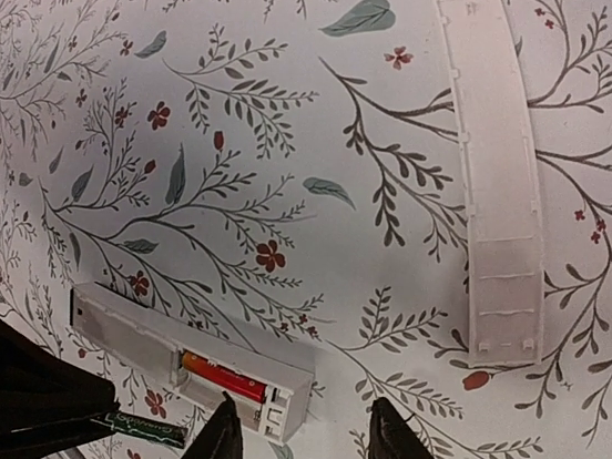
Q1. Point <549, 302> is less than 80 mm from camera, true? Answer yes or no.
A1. no

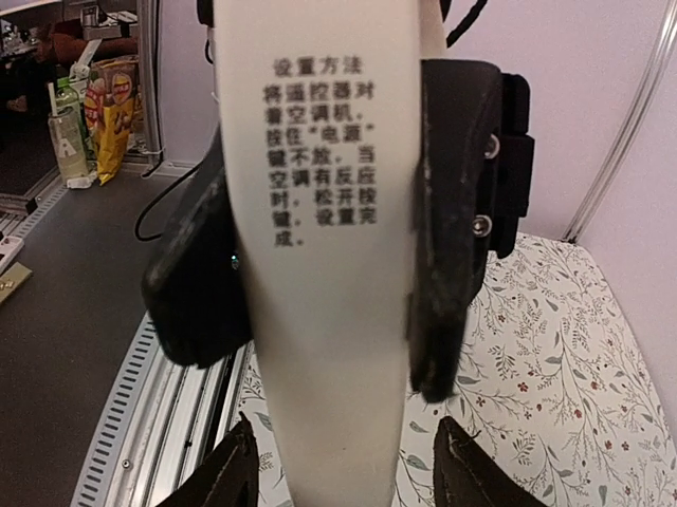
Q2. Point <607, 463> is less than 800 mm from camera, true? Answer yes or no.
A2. yes

